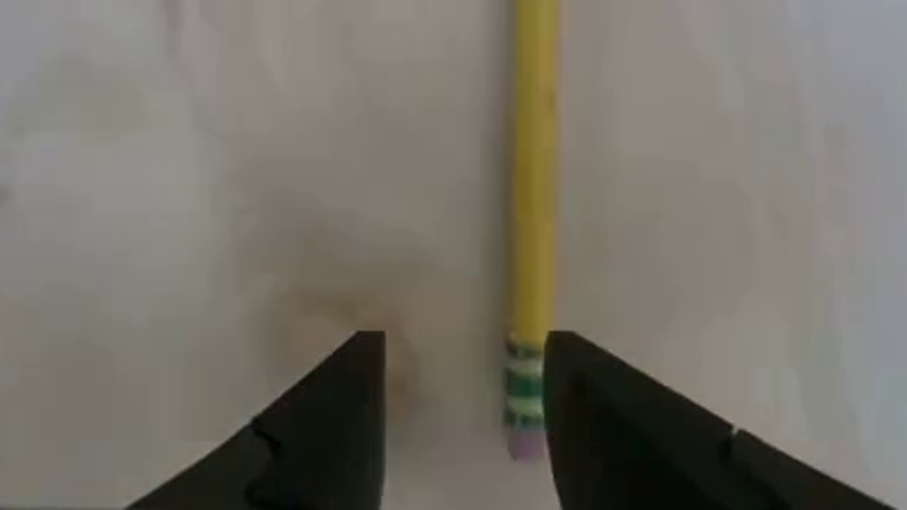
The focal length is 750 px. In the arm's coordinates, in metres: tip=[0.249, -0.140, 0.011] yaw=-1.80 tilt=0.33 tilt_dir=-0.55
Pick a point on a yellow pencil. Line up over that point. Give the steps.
Yellow pencil: at (531, 118)
Spot straight below the gripper: (420, 339)
Gap right in the picture ≈ 0.019 m
Gap up in the picture ≈ 0.038 m
Picture right, in the arm's axes = (cos(yaw), sin(yaw)) = (cos(-1.80), sin(-1.80)) = (-0.227, -0.974)
Picture up, in the arm's axes = (-sin(yaw), cos(yaw)) = (0.974, -0.227)
Move = gap right × picture right + gap up × picture up = 0.019 × (-0.227, -0.974) + 0.038 × (0.974, -0.227) = (0.033, -0.027) m
Target = tip + move = (0.249, -0.140) + (0.033, -0.027) = (0.282, -0.167) m
Distance to move = √(0.033² + (-0.027)²) = 0.043 m
Already lined up (within 0.02 m)? 0.043 ≥ 0.02, so no
